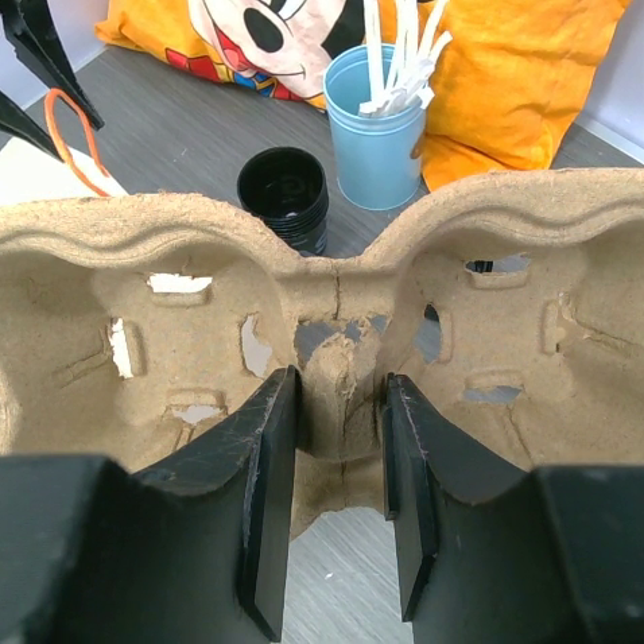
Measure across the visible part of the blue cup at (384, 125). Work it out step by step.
Physical span ~ 10.0 cm
Opposite edges: (332, 134), (425, 119)
Span in the image = sqrt((425 - 332)**2 + (134 - 119)**2) = 94 px
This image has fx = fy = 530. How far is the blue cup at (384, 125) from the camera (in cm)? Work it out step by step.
Depth = focal length * physical span / span in the image = 530 * 10.0 / 94 = 56.4 cm
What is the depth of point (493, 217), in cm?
12.8
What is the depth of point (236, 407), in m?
0.173
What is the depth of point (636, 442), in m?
0.153
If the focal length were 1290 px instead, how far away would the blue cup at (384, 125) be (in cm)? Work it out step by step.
Depth = focal length * physical span / span in the image = 1290 * 10.0 / 94 = 137.2 cm
